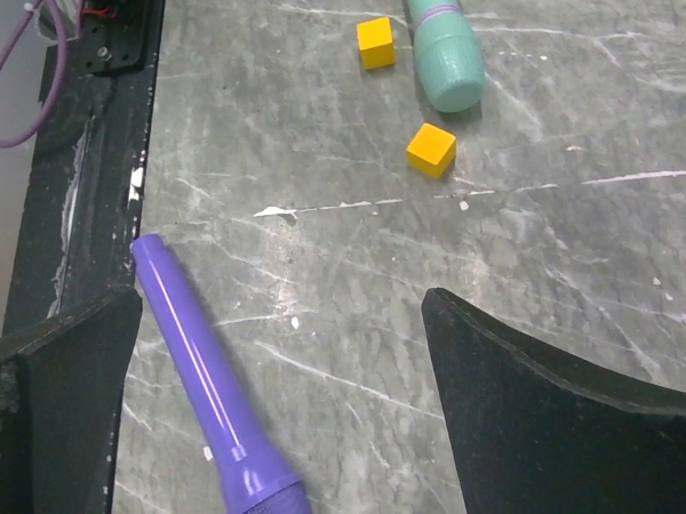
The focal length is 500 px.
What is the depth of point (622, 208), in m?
0.315
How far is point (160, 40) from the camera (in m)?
0.473
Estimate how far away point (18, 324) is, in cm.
40.9
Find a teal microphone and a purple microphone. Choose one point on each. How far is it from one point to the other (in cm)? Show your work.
Teal microphone: pixel (446, 45), depth ≈ 33.7 cm
Purple microphone: pixel (261, 484), depth ≈ 28.3 cm
Offset across the image ≈ 29.9 cm
Depth offset = 33.7 − 28.3 = 5.4 cm
Total distance = √(offset across the image² + depth offset²) = √(29.9² + 5.4²) = 30.4 cm
